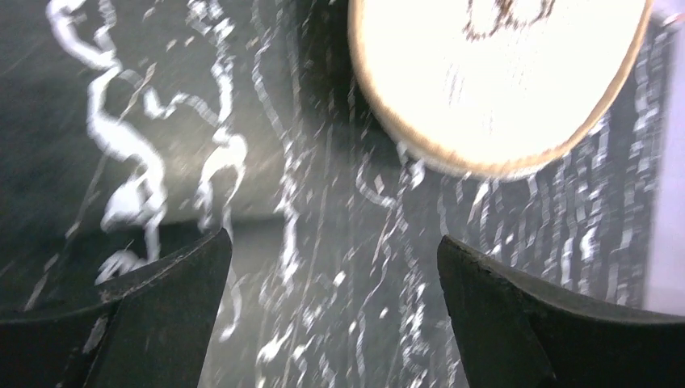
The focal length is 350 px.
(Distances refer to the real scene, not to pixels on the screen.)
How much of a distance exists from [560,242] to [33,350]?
0.435 meters

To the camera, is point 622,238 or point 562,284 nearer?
point 562,284

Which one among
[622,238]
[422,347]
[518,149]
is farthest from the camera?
[622,238]

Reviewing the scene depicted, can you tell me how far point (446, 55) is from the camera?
0.169 metres

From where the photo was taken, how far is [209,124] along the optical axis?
0.165 m

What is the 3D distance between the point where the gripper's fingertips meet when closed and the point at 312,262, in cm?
6.0

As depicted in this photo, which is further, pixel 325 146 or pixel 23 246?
pixel 325 146

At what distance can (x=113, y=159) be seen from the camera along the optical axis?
0.145m

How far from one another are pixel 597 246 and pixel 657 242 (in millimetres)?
253

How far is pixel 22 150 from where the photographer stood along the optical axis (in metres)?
0.129

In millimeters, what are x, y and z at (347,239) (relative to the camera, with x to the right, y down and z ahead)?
(7, 26, 218)

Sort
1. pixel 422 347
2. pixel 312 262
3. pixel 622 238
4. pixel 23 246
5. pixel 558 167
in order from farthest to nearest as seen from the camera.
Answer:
pixel 622 238 → pixel 558 167 → pixel 422 347 → pixel 312 262 → pixel 23 246

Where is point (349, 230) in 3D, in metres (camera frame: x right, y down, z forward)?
(0.008, 0.021, 0.217)

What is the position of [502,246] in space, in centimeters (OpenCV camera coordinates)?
(15.0, 4.5, 31.4)

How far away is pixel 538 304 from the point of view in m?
0.074

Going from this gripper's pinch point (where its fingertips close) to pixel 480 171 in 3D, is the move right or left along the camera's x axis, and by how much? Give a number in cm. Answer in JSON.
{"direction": "right", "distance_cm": 7.6}

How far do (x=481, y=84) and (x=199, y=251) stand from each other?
0.503ft

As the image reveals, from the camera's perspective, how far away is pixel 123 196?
0.488 feet

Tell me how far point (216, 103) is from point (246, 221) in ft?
0.197

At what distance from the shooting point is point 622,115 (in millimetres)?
434

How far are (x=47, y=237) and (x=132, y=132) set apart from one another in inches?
2.06

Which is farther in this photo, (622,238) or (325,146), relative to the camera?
(622,238)

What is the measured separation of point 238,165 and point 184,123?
3.1 centimetres

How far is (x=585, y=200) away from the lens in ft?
1.310

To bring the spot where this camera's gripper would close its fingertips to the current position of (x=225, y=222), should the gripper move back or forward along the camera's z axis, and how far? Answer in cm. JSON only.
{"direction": "forward", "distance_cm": 2.5}

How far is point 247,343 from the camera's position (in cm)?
18.8

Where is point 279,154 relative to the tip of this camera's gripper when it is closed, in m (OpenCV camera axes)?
(-0.028, -0.041, 0.037)
